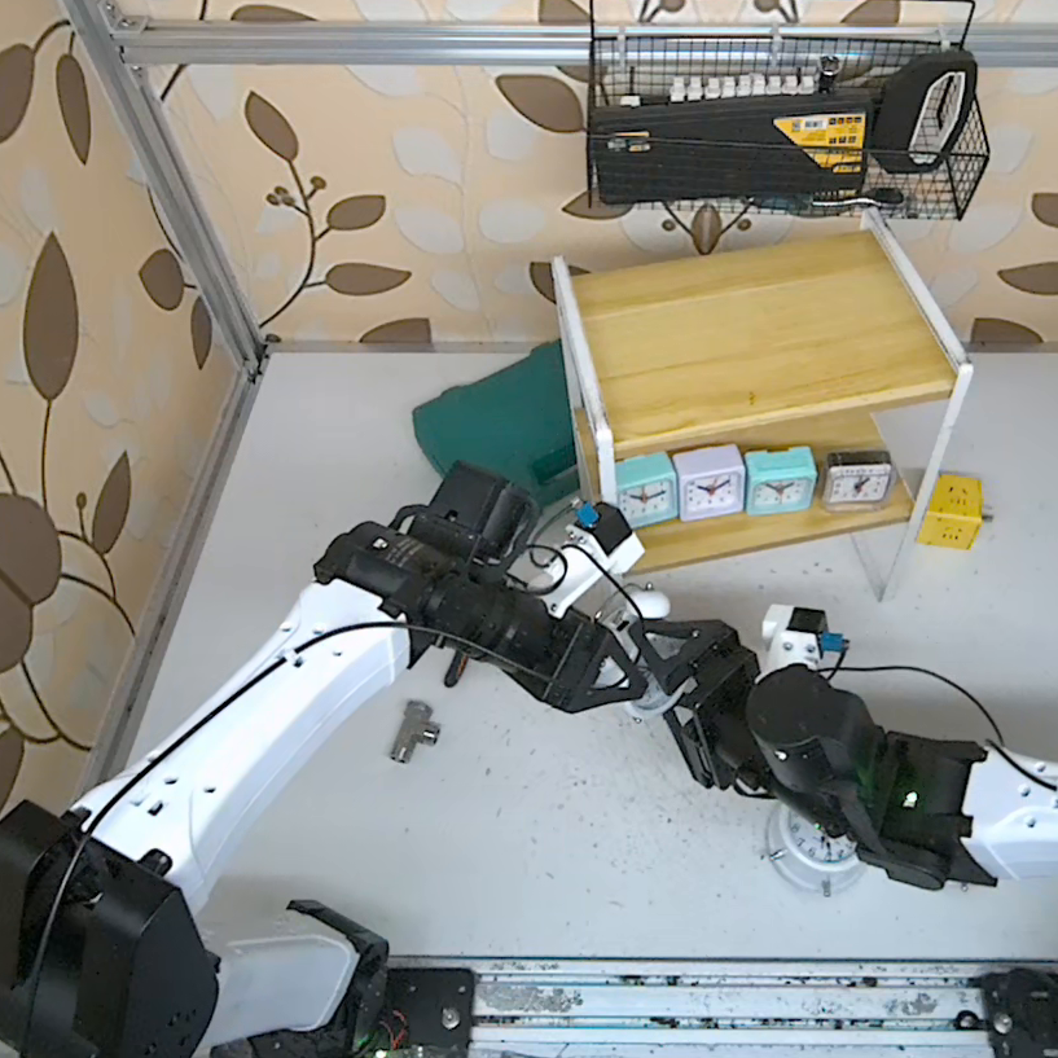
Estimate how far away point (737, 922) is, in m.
0.811
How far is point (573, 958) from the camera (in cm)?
79.4
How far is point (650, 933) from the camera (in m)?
0.805
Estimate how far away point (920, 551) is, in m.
1.036
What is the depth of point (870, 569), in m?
1.025
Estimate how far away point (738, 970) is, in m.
0.780
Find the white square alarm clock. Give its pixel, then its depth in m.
(709, 482), 0.844 m
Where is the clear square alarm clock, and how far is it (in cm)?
(863, 478), 84.7 cm
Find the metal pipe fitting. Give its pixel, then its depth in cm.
(418, 725), 89.8 cm
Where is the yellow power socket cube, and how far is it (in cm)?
(955, 514), 100.2 cm
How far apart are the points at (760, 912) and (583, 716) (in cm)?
23.5
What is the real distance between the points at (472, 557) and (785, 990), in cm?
45.5
